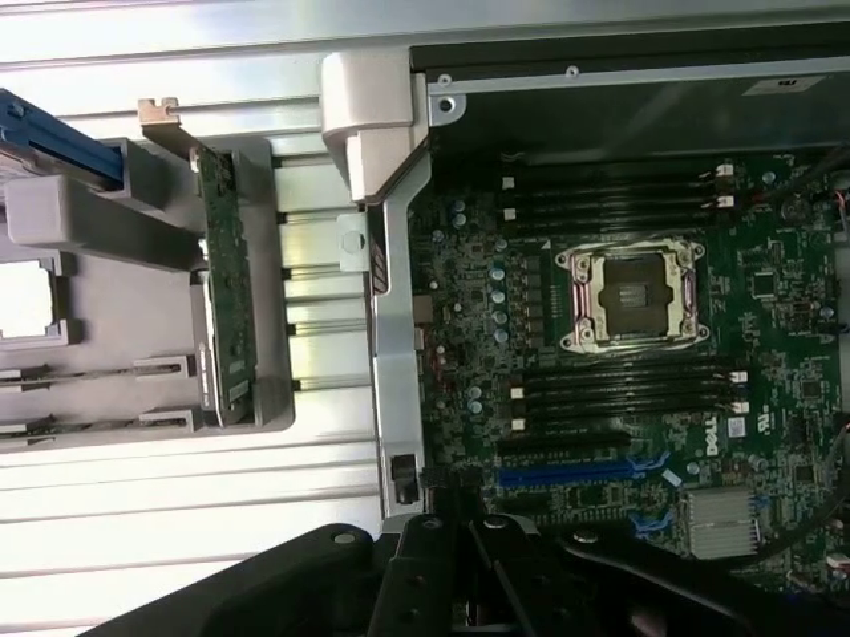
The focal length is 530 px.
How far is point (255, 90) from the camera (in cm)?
36.8
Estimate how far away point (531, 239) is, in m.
0.352
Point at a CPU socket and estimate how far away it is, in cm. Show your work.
Location: (632, 288)
Opposite edges: (572, 299), (694, 292)
Span in the image = sqrt((694 - 572)^2 + (299 - 292)^2) = 122 px
Actual span ≈ 8.3 cm
Depth = focal length * actual span / span in the image = 530 * 8.3 / 122 = 36.1 cm
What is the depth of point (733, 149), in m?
0.348
